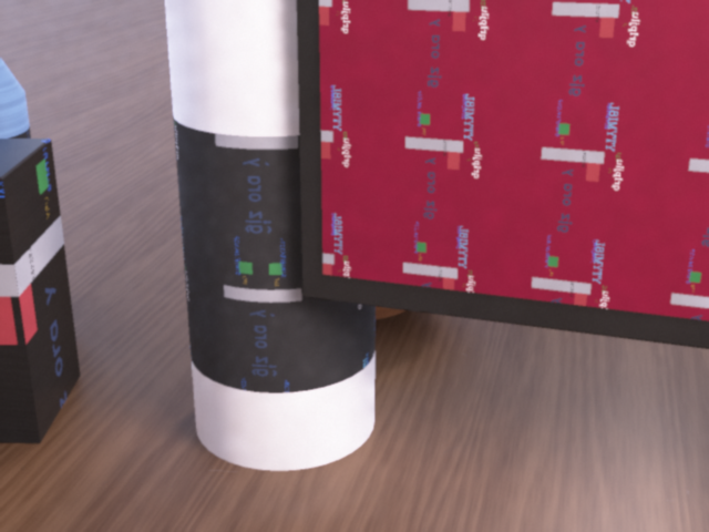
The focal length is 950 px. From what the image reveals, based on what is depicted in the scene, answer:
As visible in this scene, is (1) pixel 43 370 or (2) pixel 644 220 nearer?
(2) pixel 644 220

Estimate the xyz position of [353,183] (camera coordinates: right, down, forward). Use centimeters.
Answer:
(0.0, -3.2, 36.7)

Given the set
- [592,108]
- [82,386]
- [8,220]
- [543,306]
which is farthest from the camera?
[82,386]

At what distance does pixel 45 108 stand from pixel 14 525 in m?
0.81

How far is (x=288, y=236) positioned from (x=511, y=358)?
0.637 ft

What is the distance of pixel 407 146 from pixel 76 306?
31.9 centimetres

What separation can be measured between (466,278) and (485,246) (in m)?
0.01

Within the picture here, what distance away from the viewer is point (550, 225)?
1.146 ft

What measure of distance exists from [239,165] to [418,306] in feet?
0.30

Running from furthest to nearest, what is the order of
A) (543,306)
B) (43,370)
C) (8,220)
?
(43,370) > (8,220) > (543,306)

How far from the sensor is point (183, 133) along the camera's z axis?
1.290 feet

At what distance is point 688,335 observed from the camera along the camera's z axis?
0.35 meters

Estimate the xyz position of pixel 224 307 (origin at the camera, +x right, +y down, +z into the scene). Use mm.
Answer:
(-56, 18, 408)

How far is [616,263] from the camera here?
34.7cm

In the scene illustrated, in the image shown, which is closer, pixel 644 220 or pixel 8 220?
pixel 644 220

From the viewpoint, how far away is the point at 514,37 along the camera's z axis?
0.33 meters

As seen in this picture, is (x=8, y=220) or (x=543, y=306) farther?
(x=8, y=220)

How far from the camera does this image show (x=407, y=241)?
369mm

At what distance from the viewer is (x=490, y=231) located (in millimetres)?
357

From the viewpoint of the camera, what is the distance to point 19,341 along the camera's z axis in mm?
431

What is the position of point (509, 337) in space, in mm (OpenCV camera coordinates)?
(90, 42, 557)

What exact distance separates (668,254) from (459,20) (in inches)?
4.39

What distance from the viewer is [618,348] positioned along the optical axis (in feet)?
1.78
